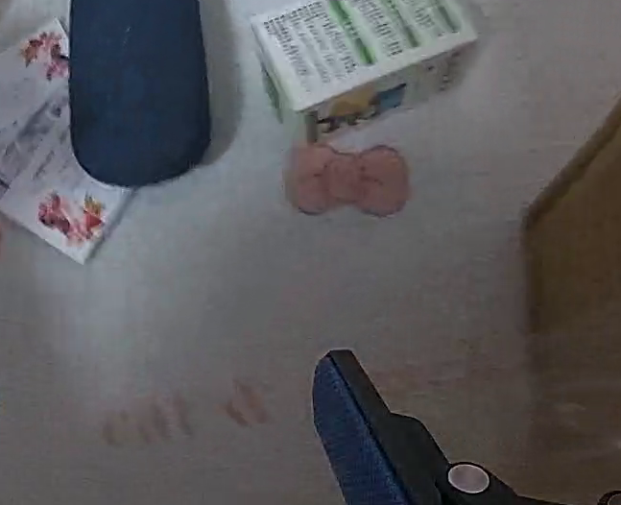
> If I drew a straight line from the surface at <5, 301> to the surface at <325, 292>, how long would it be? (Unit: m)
Approximately 0.145 metres
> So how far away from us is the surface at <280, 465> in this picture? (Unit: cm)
Approximately 22.8 centimetres
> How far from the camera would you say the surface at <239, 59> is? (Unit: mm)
Approximately 271 millimetres
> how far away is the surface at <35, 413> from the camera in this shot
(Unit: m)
Approximately 0.234 metres
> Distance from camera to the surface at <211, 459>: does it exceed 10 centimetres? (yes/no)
Yes
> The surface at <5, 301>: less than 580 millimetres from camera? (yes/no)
Yes
